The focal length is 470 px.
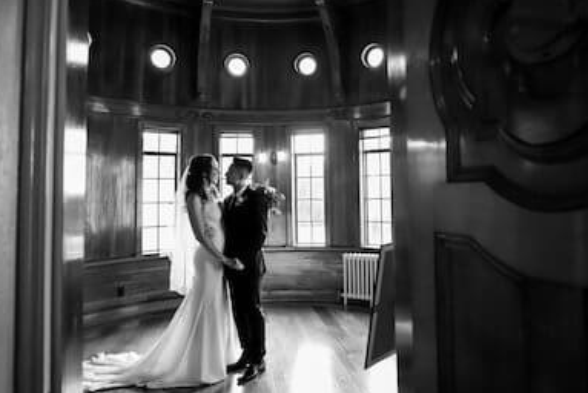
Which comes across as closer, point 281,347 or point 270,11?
point 281,347

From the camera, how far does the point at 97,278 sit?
5.94m

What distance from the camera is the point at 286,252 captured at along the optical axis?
6.70m

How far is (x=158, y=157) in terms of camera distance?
6678 millimetres

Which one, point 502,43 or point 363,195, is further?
point 363,195

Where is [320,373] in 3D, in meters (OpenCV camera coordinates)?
(0.22, 1.40, 3.84)

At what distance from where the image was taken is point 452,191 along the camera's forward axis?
993 millimetres

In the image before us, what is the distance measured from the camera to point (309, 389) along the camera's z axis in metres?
3.52

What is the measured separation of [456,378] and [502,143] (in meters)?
0.51

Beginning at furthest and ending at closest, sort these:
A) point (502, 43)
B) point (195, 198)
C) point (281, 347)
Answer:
point (281, 347), point (195, 198), point (502, 43)

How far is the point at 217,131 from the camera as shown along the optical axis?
6757mm

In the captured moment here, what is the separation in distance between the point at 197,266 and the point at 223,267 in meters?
0.20

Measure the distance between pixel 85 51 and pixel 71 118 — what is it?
0.22m

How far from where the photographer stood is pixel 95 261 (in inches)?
234

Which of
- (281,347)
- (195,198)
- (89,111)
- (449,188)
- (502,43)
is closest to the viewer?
(502,43)

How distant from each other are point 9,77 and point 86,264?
5.17m

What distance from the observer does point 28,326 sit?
1.14 m

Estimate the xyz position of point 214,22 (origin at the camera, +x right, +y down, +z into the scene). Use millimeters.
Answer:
(-1105, -2465, 6689)

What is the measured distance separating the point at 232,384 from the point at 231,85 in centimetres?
430

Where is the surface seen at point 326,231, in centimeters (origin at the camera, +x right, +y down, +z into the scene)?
(48, 48, 672)

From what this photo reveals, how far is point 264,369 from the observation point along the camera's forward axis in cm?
397

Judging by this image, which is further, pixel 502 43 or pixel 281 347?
pixel 281 347

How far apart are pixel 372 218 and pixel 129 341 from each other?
3.28m
